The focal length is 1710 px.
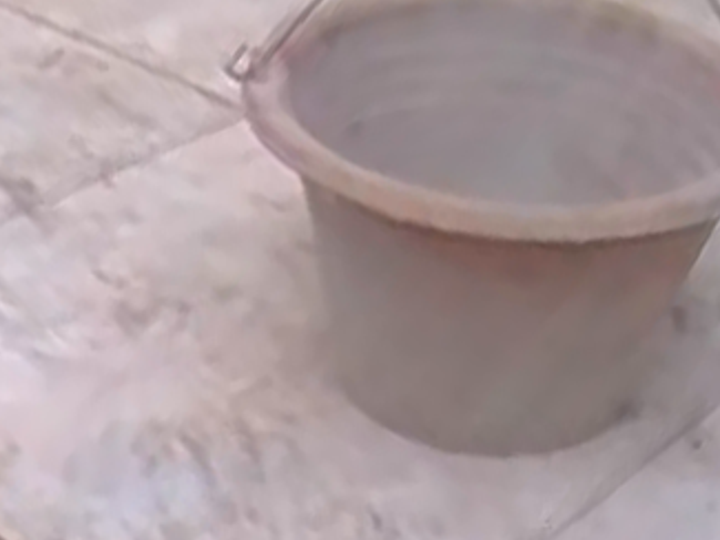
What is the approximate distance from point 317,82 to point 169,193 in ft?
0.644

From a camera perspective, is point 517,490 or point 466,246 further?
point 517,490

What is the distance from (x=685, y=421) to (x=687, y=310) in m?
0.091

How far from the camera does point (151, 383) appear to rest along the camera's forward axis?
0.864m

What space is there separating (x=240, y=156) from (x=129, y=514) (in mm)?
333

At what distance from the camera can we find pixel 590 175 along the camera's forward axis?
2.914 ft

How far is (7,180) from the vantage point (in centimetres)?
105.3

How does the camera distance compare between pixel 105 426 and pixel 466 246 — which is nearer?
pixel 466 246

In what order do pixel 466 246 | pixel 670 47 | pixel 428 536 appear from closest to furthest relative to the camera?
pixel 466 246
pixel 428 536
pixel 670 47

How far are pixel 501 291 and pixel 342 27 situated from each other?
8.96 inches

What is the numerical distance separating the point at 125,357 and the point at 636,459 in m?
0.269

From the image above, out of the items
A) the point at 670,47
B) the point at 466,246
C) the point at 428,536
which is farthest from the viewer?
the point at 670,47

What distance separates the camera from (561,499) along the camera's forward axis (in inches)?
31.60

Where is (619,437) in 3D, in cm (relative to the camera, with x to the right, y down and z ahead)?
(12.9, 8.3, 84.4)

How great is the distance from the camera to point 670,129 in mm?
880

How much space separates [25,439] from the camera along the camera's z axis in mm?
820

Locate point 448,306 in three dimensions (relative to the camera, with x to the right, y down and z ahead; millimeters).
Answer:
(37, 15, 718)

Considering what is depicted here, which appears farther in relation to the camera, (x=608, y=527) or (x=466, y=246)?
(x=608, y=527)

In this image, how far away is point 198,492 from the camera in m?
0.785

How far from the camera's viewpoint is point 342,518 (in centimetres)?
76.9

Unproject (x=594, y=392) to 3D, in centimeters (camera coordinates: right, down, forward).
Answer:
(11.8, 6.2, 85.3)

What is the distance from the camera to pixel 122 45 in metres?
1.244

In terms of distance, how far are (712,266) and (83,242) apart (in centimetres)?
35.9
